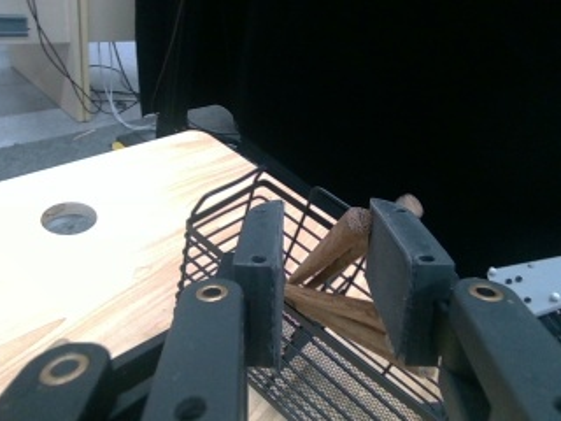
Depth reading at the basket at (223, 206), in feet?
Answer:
0.9 feet
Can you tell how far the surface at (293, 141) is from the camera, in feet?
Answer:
4.9 feet
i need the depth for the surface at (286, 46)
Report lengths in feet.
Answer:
4.5 feet
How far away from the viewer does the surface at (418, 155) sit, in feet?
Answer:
3.9 feet
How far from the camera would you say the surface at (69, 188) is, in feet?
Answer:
1.4 feet
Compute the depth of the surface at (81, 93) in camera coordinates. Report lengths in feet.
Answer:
5.0 feet
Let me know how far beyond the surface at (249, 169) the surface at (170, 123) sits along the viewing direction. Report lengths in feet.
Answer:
3.2 feet
